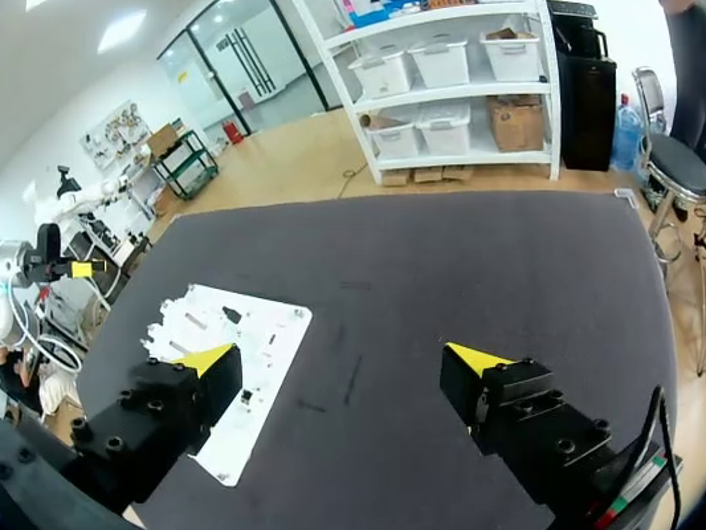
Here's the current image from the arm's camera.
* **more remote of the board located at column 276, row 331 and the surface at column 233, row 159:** surface at column 233, row 159
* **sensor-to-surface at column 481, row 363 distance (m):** 0.091
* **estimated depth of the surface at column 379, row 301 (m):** 0.334
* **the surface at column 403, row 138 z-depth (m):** 1.377
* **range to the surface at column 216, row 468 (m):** 0.247
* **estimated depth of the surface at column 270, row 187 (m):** 2.163
